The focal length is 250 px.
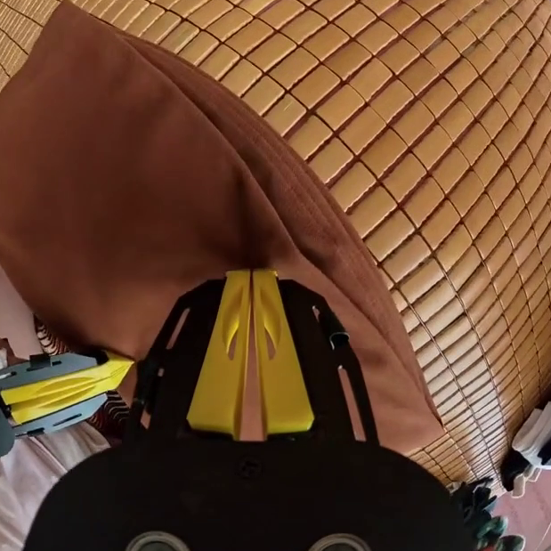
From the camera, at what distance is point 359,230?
19.1 cm

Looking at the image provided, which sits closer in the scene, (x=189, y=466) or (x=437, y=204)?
(x=189, y=466)

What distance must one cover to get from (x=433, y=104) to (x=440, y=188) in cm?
7.3

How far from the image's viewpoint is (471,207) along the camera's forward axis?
0.182m

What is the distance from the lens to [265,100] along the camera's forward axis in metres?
0.164

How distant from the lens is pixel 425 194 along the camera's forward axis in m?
0.182

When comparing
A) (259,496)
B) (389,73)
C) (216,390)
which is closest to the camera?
(259,496)

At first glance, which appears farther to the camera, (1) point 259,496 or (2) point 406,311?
(2) point 406,311

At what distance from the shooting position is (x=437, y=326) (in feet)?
0.697

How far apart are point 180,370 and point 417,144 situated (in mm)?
223

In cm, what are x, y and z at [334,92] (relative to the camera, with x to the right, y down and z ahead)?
(4.8, -14.1, 16.2)

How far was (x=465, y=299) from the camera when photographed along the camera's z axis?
0.667 ft

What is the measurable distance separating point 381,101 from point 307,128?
2.65 inches

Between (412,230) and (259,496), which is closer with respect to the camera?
(259,496)

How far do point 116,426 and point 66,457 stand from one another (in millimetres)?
103

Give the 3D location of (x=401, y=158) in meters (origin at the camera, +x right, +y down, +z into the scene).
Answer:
(0.102, -0.092, 0.175)

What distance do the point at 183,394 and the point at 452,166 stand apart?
0.245 metres

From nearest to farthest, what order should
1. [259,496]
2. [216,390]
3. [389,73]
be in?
[259,496], [216,390], [389,73]

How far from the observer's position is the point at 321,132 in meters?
0.171

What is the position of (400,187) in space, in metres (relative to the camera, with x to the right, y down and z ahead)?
(0.101, -0.069, 0.181)

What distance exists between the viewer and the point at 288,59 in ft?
0.507

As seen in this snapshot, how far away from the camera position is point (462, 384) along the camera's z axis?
0.233 meters

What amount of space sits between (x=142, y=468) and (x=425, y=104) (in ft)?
0.882
